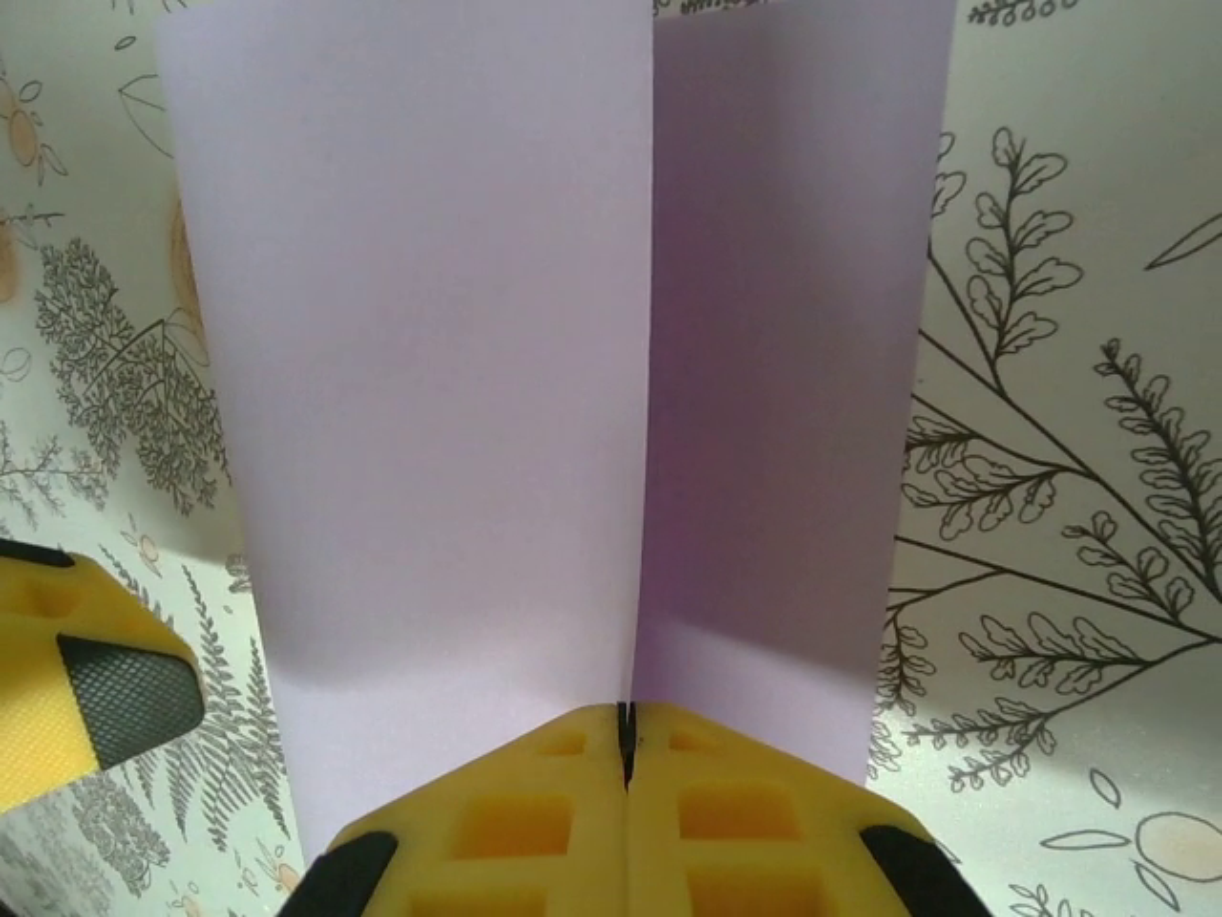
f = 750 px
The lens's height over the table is 9.0 centimeters.
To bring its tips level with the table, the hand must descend 2.3 centimeters.
